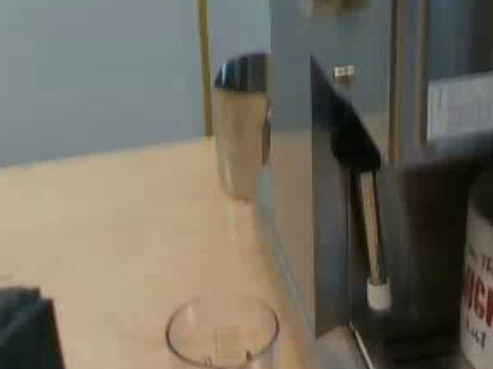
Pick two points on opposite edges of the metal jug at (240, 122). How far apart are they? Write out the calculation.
Actual size ≈ 10.7 cm
Edges: (239, 54), (242, 201)
Size in the image = √((242 - 239)² + (201 - 54)²) = 147 px
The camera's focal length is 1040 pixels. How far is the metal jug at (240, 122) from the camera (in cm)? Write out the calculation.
Depth = focal length × actual size / size in the image = 1040 × 10.7 / 147 = 75.7 cm
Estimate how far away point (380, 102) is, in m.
0.390
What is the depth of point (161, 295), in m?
0.676
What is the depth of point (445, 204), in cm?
53.7
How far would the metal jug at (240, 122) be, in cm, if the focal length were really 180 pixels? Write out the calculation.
Depth = focal length × actual size / size in the image = 180 × 10.7 / 147 = 13.1 cm
